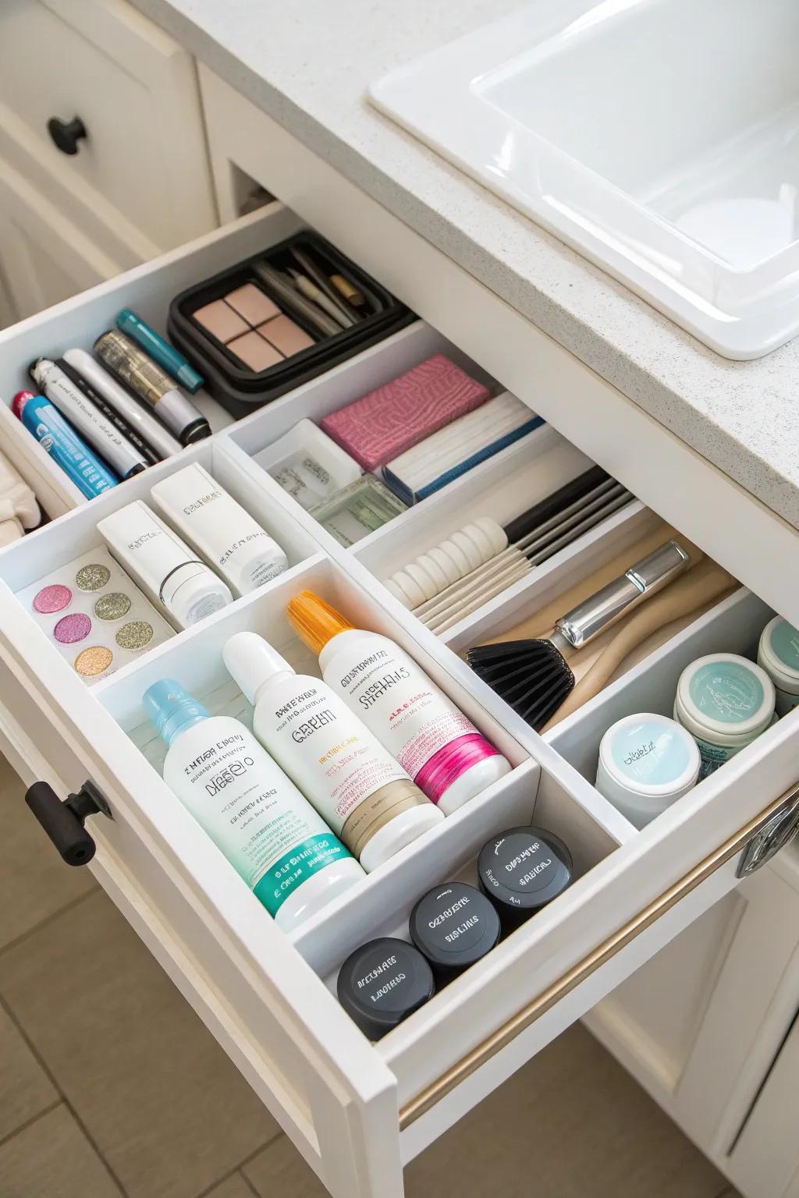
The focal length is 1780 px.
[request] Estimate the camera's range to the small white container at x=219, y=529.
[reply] 40.5 inches
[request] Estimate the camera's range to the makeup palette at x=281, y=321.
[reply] 45.4 inches
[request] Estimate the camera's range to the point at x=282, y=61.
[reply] 43.0 inches
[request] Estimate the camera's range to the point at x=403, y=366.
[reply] 44.9 inches
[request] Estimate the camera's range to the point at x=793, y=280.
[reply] 37.5 inches
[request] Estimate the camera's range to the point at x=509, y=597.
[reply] 39.4 inches
